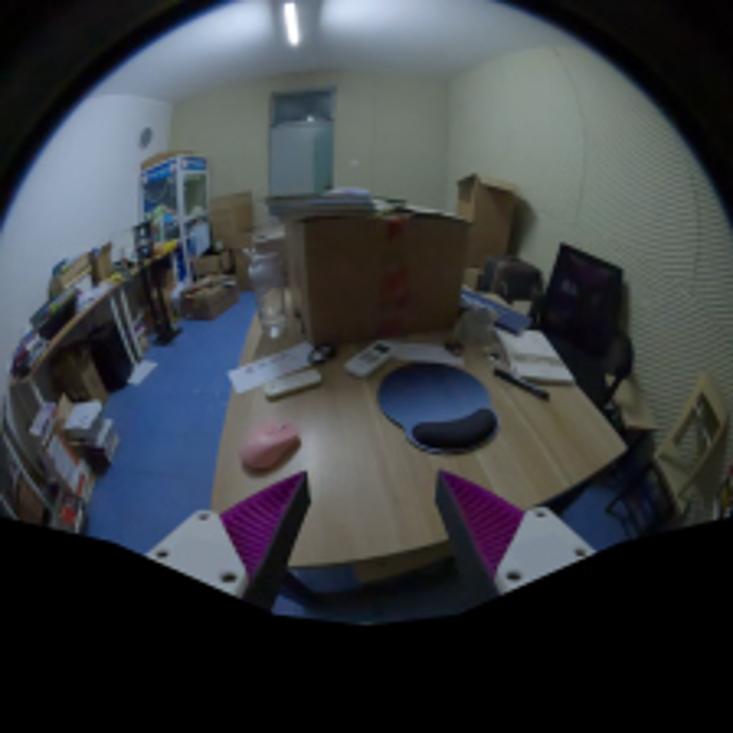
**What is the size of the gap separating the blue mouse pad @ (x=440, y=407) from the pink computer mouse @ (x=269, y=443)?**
16.2 centimetres.

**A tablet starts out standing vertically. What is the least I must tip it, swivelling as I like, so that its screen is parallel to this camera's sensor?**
35 degrees.

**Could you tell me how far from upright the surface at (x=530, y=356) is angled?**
90 degrees.

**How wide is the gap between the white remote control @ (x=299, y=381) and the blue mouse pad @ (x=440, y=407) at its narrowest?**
12.2 centimetres.

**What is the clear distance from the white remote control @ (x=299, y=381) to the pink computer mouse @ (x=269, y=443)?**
9.4 centimetres.

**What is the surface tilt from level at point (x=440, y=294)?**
89 degrees.

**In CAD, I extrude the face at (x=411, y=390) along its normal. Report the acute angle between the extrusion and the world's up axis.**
1 degree.

